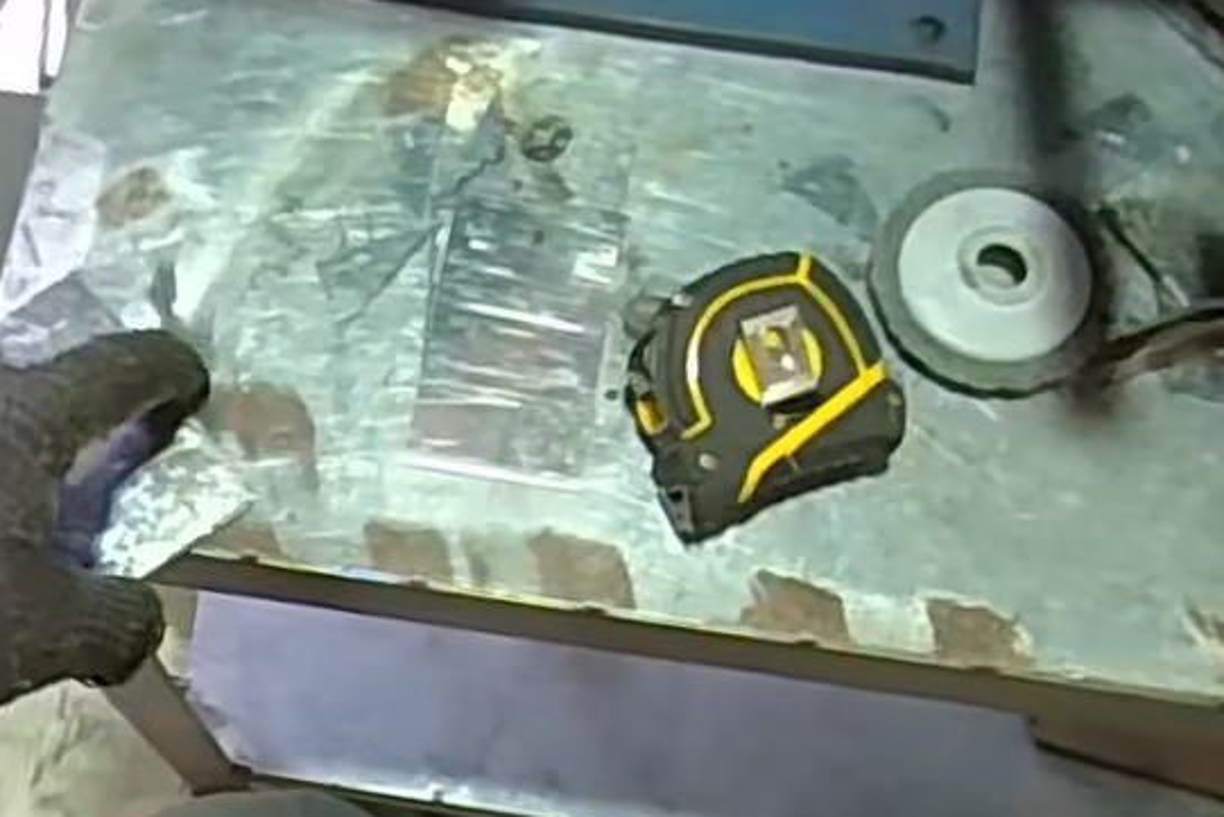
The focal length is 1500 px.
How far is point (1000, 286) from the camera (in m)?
0.47
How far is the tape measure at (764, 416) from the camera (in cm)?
45.1
